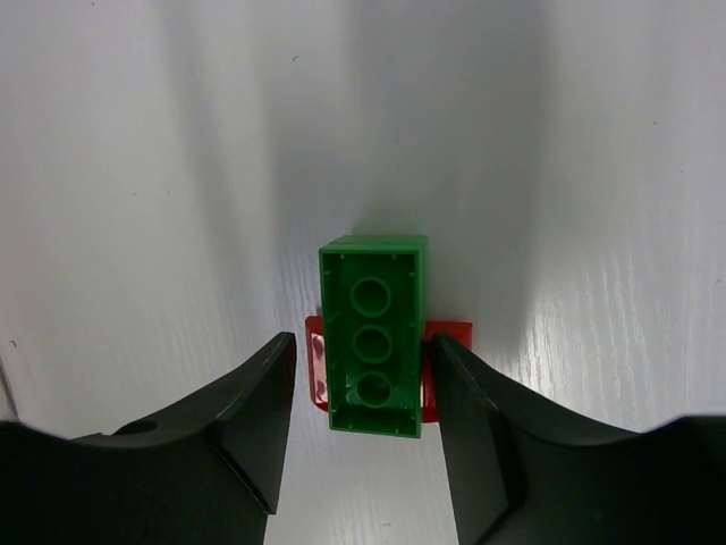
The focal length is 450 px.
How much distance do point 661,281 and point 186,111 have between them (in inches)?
7.10

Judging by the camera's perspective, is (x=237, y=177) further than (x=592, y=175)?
Yes

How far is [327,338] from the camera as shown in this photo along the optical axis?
14.5 cm

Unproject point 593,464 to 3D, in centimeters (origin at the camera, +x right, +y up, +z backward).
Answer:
(2.3, -1.9, -4.6)

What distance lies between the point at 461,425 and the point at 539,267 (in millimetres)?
77

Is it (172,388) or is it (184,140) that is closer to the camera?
(184,140)

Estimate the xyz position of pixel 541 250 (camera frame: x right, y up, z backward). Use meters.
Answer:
(0.059, 0.010, -0.153)

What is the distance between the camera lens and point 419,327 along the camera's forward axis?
0.459 ft

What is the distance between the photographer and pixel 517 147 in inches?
5.78

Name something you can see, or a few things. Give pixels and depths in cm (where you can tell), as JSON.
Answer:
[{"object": "green lego", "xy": [373, 336], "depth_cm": 14.5}, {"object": "red lego", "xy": [453, 330]}]

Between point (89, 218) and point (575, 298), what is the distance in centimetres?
19.8

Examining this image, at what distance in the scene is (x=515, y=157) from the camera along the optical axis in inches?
5.82

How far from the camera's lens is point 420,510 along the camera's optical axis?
19.0cm

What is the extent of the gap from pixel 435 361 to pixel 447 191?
2.33 inches

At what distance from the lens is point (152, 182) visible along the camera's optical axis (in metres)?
0.179

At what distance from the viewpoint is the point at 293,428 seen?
193 mm

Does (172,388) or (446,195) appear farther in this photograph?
(172,388)

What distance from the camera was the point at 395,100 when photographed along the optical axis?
0.498ft
